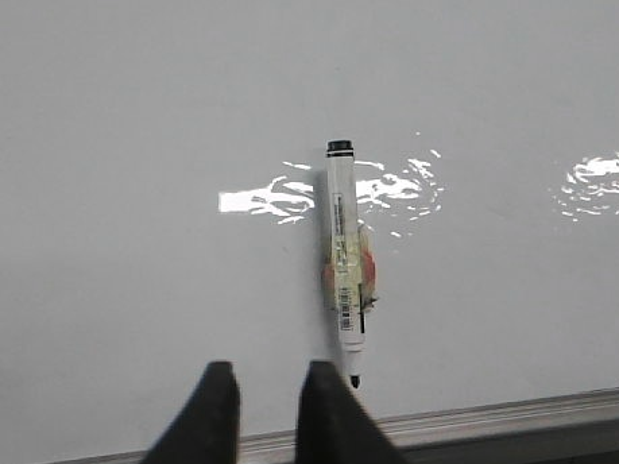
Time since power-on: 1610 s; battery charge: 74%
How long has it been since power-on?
1610 s

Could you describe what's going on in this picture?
A white marker with black ends is held upright against a glossy white board, with a small reddish and greenish item just behind it. Bright reflections streak across the board, and a strip of trim runs along its lower edge. Two blurry dark gripper fingers poke in from the bottom.

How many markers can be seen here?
There is one marker.

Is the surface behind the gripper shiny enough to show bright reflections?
Yes, bright patches of reflected light show on it.

Measure the white black-capped marker at 344,262 to pixel 545,198, straight line. Report lengths in mm.
Somewhere around 136 millimetres.

